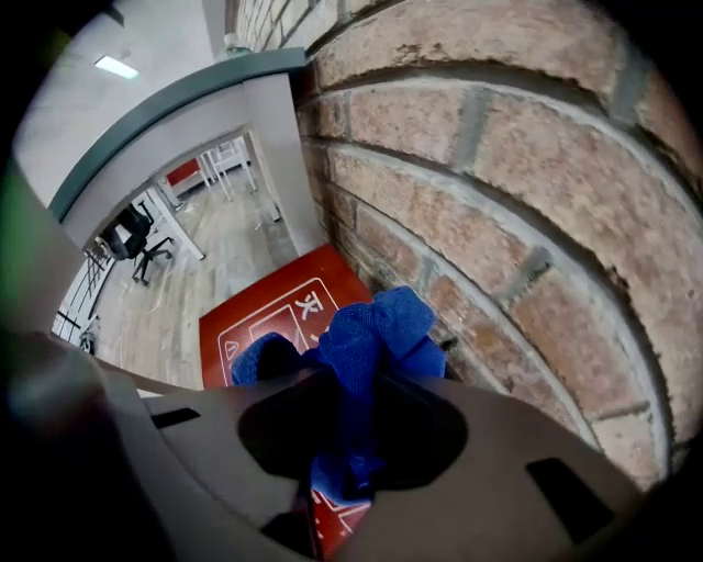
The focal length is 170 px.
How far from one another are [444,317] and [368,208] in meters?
0.14

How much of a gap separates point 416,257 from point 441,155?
0.282 ft

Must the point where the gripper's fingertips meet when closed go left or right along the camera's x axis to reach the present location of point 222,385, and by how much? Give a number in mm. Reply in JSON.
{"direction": "left", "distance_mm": 115}

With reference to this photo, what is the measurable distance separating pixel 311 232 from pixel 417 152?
226 millimetres

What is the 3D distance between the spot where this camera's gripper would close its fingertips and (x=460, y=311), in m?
0.10

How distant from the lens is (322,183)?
24.8 centimetres

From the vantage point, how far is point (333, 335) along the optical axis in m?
0.10

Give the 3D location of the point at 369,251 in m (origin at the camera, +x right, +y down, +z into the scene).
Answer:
(0.020, -0.041, 0.224)

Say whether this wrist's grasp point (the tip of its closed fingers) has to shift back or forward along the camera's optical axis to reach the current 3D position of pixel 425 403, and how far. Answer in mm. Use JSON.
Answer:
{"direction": "back", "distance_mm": 50}

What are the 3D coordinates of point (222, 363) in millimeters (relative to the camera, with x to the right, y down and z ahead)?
(-126, 78, 125)

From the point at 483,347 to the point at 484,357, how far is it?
0.01 m

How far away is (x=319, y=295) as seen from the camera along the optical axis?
0.15m

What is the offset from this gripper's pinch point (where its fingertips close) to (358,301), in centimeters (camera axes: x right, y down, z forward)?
(1.0, -3.6, 3.8)

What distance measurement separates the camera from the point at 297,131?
0.16 m

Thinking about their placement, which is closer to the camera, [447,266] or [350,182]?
[447,266]

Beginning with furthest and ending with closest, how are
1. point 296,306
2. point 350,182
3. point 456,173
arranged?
1. point 350,182
2. point 296,306
3. point 456,173

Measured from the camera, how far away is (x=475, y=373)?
0.14 m

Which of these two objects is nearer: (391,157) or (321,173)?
(391,157)

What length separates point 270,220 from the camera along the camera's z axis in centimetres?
126.4

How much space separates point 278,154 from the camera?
0.17 meters

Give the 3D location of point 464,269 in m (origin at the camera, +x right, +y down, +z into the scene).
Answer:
(0.078, -0.009, 0.107)

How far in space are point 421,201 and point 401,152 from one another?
39 millimetres

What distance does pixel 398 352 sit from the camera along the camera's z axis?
3.68 inches

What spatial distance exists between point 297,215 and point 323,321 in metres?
0.19

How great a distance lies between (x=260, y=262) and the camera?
983mm

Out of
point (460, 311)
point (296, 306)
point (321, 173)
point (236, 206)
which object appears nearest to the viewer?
point (460, 311)

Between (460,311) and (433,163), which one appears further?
(460,311)
